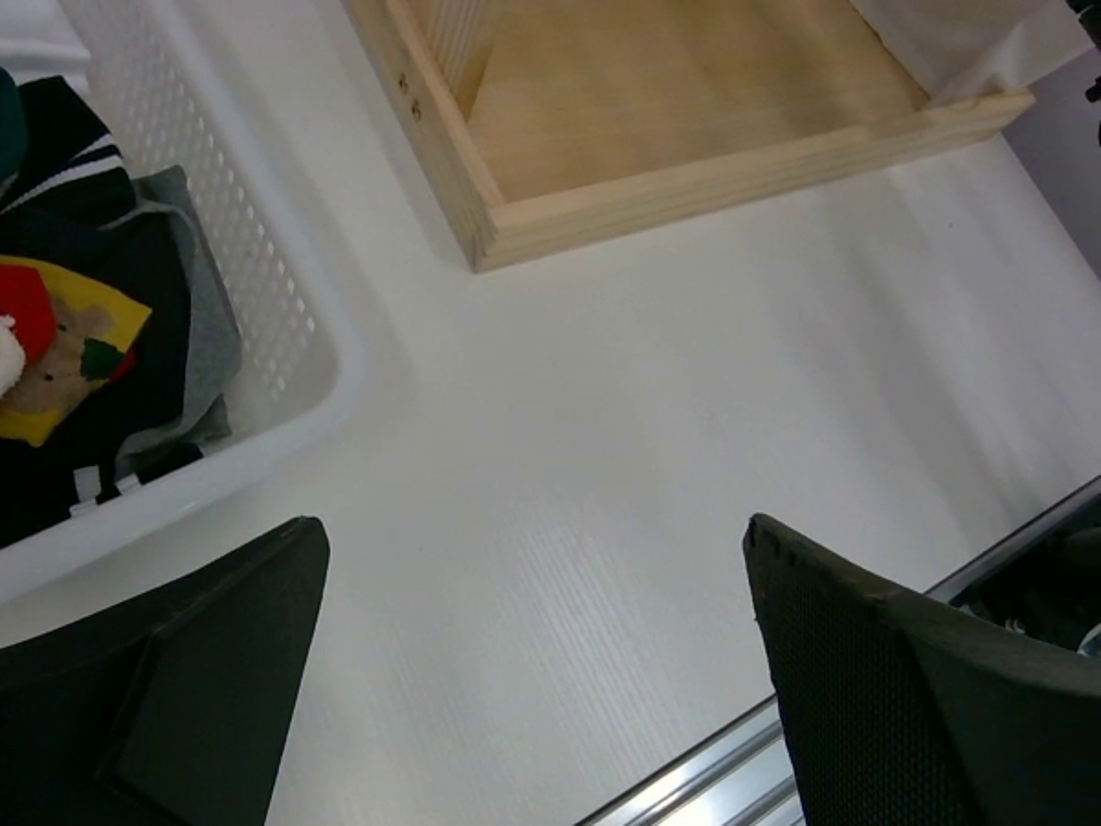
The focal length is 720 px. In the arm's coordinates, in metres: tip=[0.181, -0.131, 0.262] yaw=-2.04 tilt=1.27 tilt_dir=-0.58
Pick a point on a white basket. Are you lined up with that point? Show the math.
White basket: at (160, 92)
Where the gripper would land, going straight down: (385, 648)
Offset right in the picture ≈ -0.140 m
Offset up in the picture ≈ 0.255 m
Picture right, in the arm's axes = (cos(yaw), sin(yaw)) = (cos(-2.04), sin(-2.04)) = (-0.452, -0.892)
Picture up, in the arm's axes = (-sin(yaw), cos(yaw)) = (0.892, -0.452)
Move = offset right · picture right + offset up · picture up = -0.140 · (-0.452, -0.892) + 0.255 · (0.892, -0.452) = (0.291, 0.010) m
Goal = tip + move = (0.181, -0.131) + (0.291, 0.010) = (0.472, -0.121) m
Distance to move = √(0.291² + 0.010²) = 0.291 m
Lined up (within 0.02 m)? 0.291 ≥ 0.02, so no
